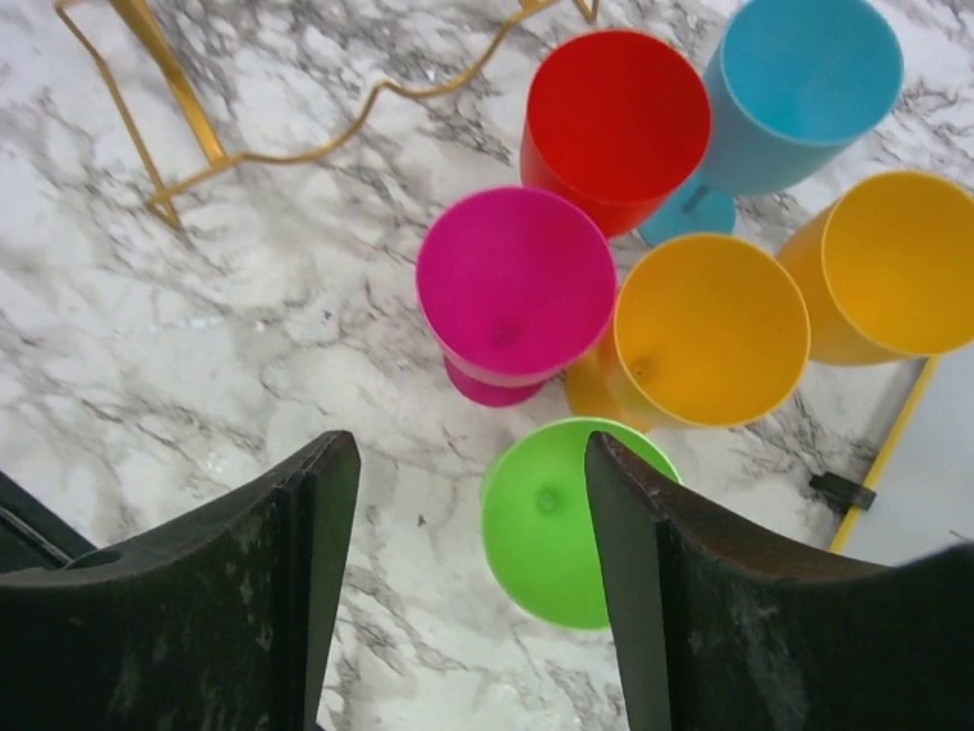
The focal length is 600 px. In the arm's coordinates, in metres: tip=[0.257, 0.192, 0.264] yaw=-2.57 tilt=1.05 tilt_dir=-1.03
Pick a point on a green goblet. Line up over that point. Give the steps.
Green goblet: pixel (571, 526)
Spot straight below the gripper: (465, 469)
Offset right in the picture ≈ 0.049 m
Offset up in the picture ≈ -0.029 m
Picture right, in the arm's axes = (cos(yaw), sin(yaw)) = (cos(-2.57), sin(-2.57)) = (-0.841, -0.541)
Picture up, in the arm's axes = (-sin(yaw), cos(yaw)) = (0.541, -0.841)
Move = offset right * picture right + offset up * picture up = 0.049 * (-0.841, -0.541) + (-0.029) * (0.541, -0.841) = (-0.057, -0.002) m
Target = tip + move = (0.257, 0.192) + (-0.057, -0.002) = (0.200, 0.190) m
Length of the move = sqrt((-0.057)^2 + (-0.002)^2) = 0.057 m
Lined up to begin with (within 0.02 m)? 0.057 >= 0.02, so no
